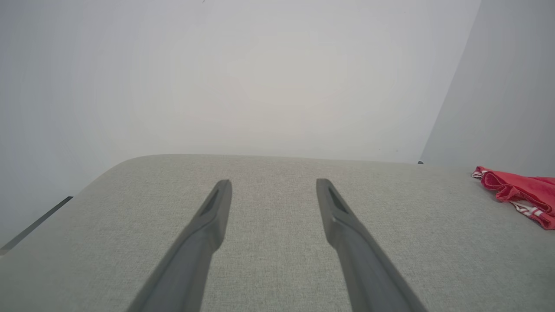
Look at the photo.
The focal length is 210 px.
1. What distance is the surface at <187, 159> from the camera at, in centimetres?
roughly 48.3 cm
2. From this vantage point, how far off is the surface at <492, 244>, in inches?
roughly 11.0 in
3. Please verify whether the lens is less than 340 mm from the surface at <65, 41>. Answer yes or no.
no
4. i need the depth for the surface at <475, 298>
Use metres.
roughly 0.215 m
